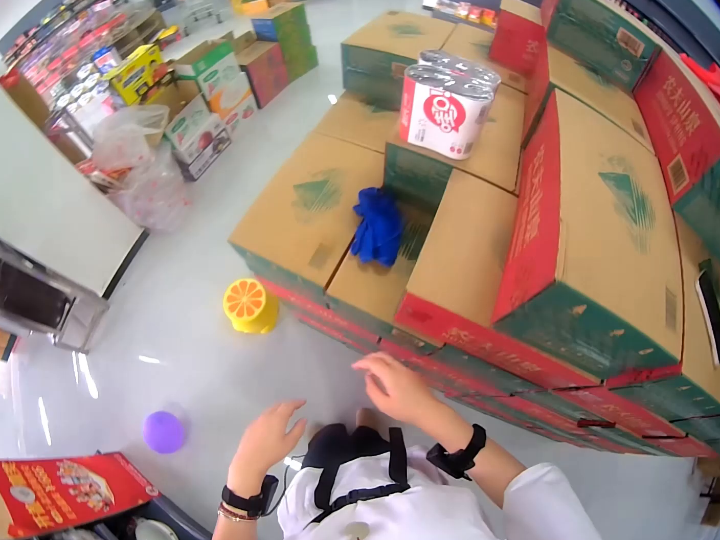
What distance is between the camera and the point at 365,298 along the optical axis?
63.5 cm

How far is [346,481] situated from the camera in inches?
17.33

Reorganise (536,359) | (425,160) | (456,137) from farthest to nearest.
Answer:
1. (425,160)
2. (456,137)
3. (536,359)

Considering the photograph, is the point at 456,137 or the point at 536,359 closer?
the point at 536,359

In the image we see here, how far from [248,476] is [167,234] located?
1.77 meters

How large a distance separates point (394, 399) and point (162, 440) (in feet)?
4.58

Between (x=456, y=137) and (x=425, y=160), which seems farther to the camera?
(x=425, y=160)

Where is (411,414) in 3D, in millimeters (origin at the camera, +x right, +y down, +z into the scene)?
(80, 208, 422)

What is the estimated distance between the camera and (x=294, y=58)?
6.741 ft

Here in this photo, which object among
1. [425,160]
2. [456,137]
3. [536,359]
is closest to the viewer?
[536,359]

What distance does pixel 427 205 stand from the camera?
673 mm

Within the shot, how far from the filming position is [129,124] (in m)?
1.31

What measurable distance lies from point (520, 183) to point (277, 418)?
0.59 meters

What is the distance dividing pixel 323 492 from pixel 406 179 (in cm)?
62.0

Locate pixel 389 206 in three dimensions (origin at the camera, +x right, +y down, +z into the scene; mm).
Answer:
(62, -132, 648)

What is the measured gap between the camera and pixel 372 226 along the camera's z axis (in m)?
0.64

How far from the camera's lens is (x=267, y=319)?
54.81 inches

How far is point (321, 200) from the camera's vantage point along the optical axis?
71.8 cm

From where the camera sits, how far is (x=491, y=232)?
491 millimetres

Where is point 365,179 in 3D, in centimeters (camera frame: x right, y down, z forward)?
(1.6, -21.7, 73.5)

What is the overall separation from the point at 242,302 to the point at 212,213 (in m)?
0.90

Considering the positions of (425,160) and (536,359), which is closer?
(536,359)

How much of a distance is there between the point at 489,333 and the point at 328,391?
997 millimetres
